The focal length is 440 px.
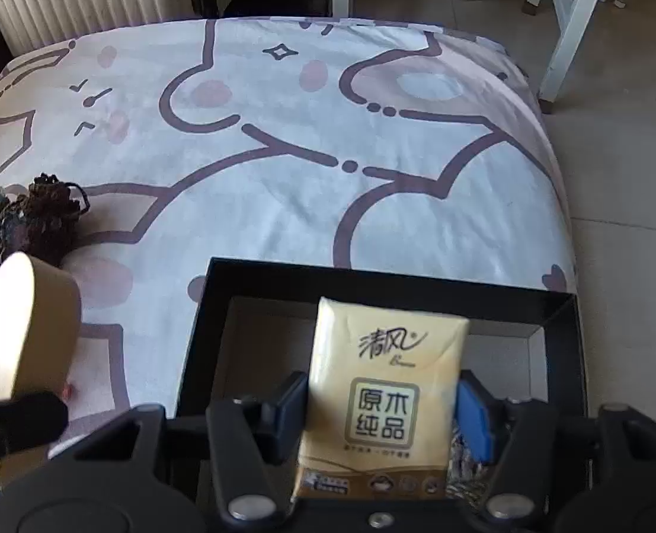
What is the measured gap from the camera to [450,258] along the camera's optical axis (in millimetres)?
299

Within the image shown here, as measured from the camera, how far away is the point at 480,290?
222mm

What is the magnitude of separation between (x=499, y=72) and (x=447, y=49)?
0.203 ft

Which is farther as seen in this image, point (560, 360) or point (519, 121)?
point (519, 121)

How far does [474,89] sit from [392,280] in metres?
0.276

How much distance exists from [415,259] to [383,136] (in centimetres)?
12.2

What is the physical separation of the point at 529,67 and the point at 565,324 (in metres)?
0.661

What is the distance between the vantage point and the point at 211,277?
0.222 m

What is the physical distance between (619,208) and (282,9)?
2.162 ft

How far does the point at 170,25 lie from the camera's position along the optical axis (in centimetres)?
44.8

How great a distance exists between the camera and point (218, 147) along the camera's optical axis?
0.358 metres

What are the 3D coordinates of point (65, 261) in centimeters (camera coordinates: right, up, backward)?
(-21.2, 0.5, -30.9)

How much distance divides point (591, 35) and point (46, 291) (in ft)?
3.542

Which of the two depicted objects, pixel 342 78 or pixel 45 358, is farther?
pixel 342 78

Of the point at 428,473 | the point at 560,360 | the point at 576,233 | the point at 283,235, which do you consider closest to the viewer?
the point at 428,473

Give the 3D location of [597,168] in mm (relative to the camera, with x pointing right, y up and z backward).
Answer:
(404, 153, -565)

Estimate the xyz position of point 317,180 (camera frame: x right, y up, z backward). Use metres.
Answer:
(-0.008, 0.066, -0.336)

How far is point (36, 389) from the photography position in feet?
0.396

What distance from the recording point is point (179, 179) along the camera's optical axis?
0.342 meters

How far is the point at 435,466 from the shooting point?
0.383ft

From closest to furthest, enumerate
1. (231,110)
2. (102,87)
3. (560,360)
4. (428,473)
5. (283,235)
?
(428,473) < (560,360) < (283,235) < (231,110) < (102,87)

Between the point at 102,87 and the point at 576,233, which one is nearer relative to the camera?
the point at 102,87

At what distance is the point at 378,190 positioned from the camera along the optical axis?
33.0cm
